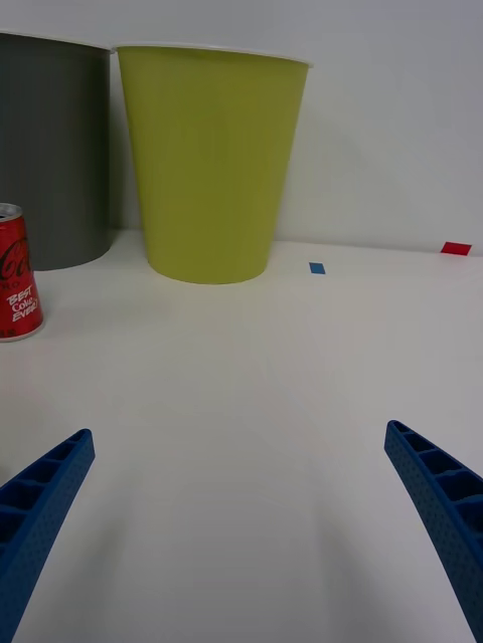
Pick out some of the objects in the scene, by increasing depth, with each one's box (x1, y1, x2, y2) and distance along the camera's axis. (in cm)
1. yellow-green bin: [116, 44, 310, 283], 36.6 cm
2. dark gray bin: [0, 33, 110, 270], 37.4 cm
3. blue tape piece: [309, 262, 326, 274], 53.0 cm
4. red tape piece: [441, 242, 472, 256], 63.3 cm

